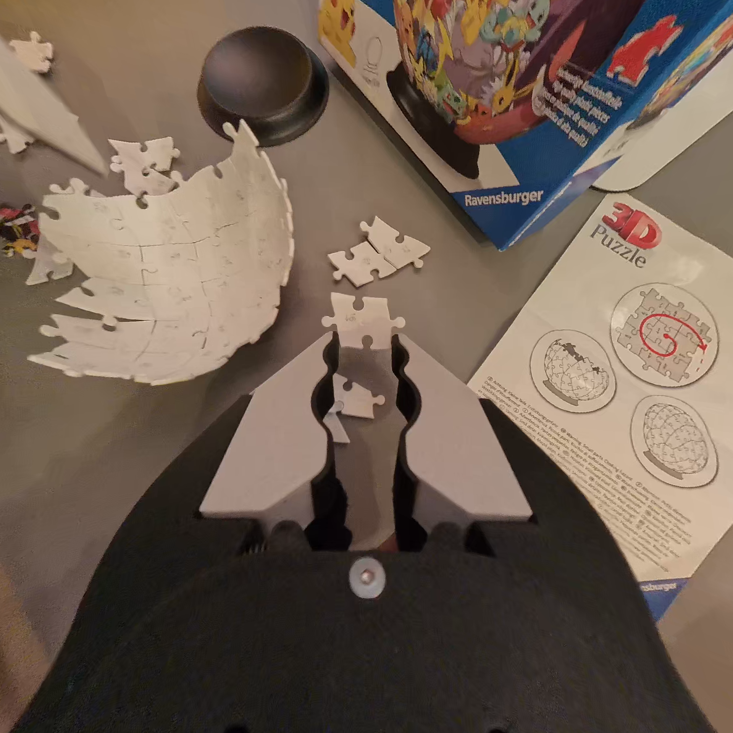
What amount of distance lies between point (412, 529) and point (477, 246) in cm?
17.5

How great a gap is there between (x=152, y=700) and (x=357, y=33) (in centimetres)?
27.7

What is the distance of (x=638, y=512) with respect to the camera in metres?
0.167

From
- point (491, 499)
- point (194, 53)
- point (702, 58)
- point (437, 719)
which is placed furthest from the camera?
point (194, 53)

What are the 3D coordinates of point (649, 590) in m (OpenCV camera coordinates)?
(0.149, 0.118, 0.162)

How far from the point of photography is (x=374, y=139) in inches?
8.26

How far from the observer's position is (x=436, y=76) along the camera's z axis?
0.158 metres

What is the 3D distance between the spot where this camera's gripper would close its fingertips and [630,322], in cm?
16.3

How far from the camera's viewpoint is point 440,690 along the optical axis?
3.9 centimetres

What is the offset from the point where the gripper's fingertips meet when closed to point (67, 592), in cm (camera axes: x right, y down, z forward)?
(-15.9, 13.5, 1.1)

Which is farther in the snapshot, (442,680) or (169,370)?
(169,370)

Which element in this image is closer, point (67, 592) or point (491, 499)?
point (491, 499)

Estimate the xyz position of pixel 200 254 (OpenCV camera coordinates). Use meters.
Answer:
(-0.096, -0.065, 0.179)

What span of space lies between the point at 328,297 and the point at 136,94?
0.204 metres

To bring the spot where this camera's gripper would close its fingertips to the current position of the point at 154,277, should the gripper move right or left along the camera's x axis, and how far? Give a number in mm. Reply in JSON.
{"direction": "left", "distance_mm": 123}

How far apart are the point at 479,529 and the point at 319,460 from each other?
0.123ft

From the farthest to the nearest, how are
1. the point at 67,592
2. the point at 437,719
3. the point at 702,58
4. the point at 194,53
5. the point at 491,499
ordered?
the point at 194,53, the point at 67,592, the point at 702,58, the point at 491,499, the point at 437,719

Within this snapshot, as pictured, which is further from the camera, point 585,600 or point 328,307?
point 328,307

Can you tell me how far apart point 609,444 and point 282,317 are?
0.665 feet

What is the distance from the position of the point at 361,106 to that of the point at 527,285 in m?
0.168

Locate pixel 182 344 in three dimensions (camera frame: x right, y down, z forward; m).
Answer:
(-0.098, -0.012, 0.163)

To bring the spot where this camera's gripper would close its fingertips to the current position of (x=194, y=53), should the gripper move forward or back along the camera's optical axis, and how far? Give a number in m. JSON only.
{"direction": "forward", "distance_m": 0.069}

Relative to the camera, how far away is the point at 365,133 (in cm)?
21.1

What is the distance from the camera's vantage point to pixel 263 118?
0.199 m

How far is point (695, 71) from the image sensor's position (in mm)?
112

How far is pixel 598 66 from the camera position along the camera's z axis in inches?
4.39

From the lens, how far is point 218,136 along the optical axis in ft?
0.691
